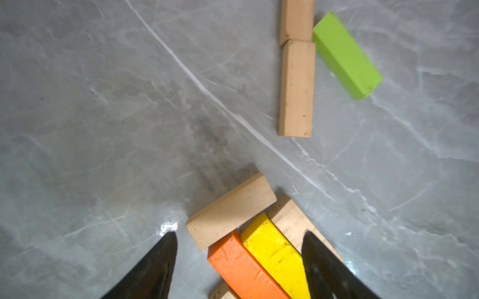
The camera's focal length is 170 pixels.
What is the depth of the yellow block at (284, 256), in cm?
14.6
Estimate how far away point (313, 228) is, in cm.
14.8
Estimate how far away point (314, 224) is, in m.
0.16
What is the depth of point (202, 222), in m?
0.14
